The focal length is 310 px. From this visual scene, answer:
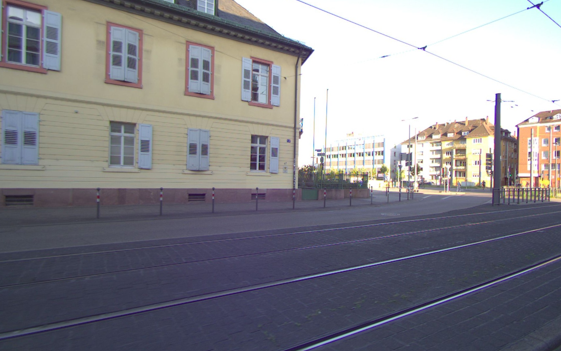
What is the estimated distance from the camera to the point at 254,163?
840 inches

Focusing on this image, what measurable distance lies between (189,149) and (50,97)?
231 inches

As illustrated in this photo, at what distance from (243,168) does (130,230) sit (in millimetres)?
9223

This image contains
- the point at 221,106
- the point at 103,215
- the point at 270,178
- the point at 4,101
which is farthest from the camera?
the point at 270,178

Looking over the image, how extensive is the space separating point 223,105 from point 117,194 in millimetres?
6674

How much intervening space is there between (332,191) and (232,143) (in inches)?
296

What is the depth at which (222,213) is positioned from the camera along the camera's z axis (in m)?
12.1

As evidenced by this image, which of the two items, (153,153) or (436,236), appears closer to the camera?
(436,236)

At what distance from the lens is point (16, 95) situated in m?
12.2

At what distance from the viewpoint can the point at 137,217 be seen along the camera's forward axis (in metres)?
10.6

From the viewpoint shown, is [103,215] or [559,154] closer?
[103,215]

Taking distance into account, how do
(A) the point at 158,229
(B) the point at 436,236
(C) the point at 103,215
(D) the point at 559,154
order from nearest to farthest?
(B) the point at 436,236 → (A) the point at 158,229 → (C) the point at 103,215 → (D) the point at 559,154

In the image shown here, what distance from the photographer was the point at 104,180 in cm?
1374

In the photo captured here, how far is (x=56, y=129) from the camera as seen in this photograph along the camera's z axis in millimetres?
12866

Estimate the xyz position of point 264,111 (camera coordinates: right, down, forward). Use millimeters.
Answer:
(-898, -3556, 17713)

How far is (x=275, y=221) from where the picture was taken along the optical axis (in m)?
10.1

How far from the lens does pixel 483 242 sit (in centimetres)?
682

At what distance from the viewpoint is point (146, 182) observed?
14635 mm

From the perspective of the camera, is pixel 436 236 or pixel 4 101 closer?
pixel 436 236

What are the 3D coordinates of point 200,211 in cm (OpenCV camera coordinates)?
(-314, 136, 1216)

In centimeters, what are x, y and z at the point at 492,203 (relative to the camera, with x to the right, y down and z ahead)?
(1183, 150, 1697)

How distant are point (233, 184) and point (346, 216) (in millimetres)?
7461

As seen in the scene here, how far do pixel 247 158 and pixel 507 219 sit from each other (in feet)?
39.5
